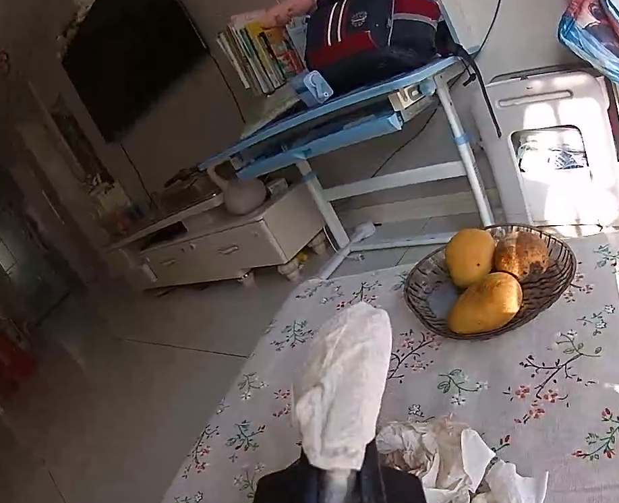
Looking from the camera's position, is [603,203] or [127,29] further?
[127,29]

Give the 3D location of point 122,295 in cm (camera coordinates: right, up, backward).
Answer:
(-141.7, -27.8, -290.7)

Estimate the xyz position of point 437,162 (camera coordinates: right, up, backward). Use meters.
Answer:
(0.405, 0.303, -1.289)

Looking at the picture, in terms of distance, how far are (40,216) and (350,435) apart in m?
4.903

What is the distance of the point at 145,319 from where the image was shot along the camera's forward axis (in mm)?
2141

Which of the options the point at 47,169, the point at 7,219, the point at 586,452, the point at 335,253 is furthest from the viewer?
the point at 7,219

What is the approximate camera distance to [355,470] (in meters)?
0.090

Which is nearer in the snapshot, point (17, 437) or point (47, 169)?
point (17, 437)

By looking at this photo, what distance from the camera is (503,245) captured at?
33.3 centimetres

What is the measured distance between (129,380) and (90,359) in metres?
0.743

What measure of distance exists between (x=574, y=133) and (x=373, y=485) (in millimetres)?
1054

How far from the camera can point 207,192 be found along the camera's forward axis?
1628 mm

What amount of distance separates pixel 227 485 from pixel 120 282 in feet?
10.858

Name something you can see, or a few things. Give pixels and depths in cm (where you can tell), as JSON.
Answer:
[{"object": "wire basket", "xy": [555, 285]}, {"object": "crumpled white tissue", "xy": [343, 382], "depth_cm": 10.4}]

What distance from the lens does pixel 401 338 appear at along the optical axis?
334 millimetres

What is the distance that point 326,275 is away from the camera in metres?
1.462

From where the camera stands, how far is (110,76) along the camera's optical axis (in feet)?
6.359

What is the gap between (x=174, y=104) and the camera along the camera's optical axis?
6.260 ft
